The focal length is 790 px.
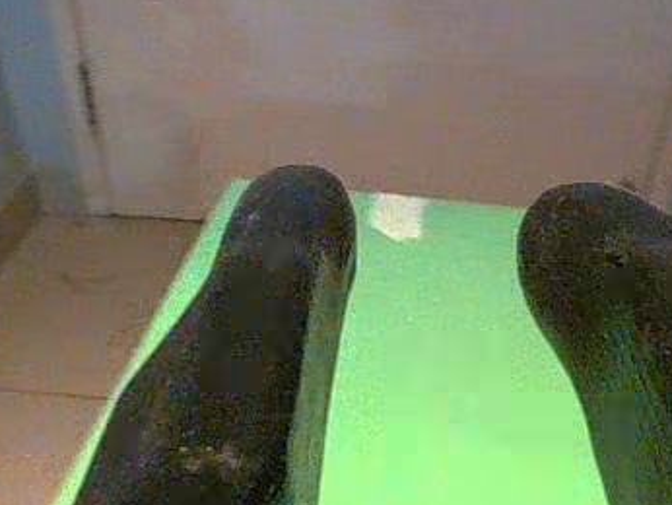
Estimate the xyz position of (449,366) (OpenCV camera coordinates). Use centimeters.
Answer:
(4.8, 4.8, 34.0)

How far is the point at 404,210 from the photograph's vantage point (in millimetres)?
430

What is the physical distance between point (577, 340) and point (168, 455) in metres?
0.047

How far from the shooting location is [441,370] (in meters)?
0.339

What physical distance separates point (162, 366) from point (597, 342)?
0.044m

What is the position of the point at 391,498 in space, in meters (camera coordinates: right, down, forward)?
(0.020, 0.088, 0.294)

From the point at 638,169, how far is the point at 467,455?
0.862m

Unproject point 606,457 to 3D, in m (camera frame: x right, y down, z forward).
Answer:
(0.029, 0.022, 0.084)

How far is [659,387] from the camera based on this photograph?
0.220 feet

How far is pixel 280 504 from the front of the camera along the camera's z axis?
0.059 m

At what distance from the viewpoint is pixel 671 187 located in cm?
107.3

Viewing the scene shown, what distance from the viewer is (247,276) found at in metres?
0.074

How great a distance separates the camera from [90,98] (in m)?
1.092

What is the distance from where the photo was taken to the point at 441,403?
32.6cm

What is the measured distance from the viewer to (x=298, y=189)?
0.092 metres

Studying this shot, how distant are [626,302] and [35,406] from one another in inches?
38.87
